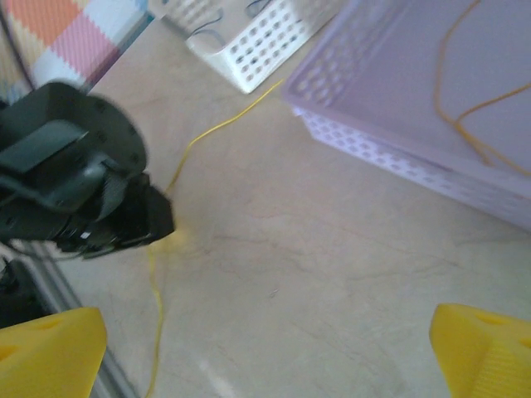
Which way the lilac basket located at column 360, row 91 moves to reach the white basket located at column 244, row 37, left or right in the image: left.
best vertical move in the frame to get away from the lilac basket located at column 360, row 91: down
